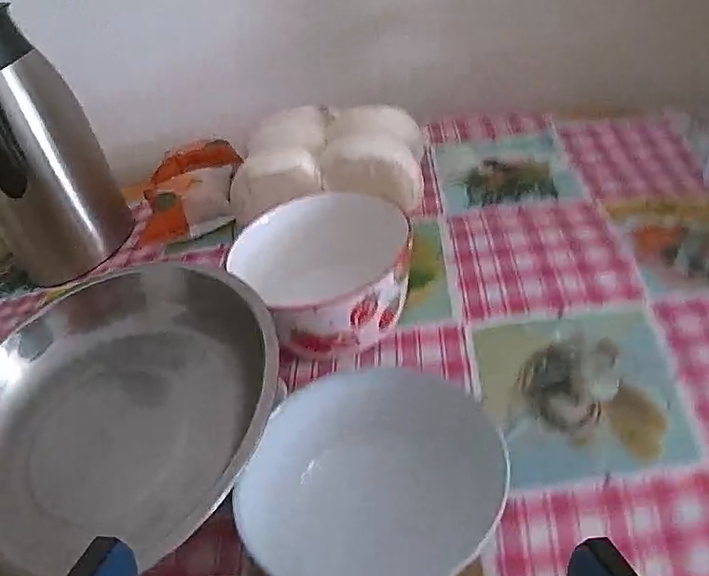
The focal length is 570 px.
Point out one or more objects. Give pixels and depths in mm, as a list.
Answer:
- table (659, 362): 300 mm

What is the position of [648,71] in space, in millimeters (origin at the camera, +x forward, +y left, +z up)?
(558, -329, 260)

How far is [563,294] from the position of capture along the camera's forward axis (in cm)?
35.5

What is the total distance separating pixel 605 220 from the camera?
0.41 meters

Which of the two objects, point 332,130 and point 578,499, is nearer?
point 578,499

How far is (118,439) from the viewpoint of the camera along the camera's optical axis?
0.30m

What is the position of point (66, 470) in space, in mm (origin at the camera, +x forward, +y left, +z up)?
(285, 165, -99)

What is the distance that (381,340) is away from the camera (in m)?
0.36

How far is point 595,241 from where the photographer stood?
388 millimetres

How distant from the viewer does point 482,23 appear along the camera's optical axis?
1.798 feet

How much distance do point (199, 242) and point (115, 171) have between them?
252 mm

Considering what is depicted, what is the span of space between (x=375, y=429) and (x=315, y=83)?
17.44 inches

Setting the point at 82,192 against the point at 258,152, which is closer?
the point at 258,152

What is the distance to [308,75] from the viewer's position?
1.932ft

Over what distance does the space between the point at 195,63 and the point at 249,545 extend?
527 millimetres

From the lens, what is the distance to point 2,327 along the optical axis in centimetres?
46.2

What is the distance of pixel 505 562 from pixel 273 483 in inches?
4.45

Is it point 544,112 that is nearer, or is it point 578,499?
point 578,499
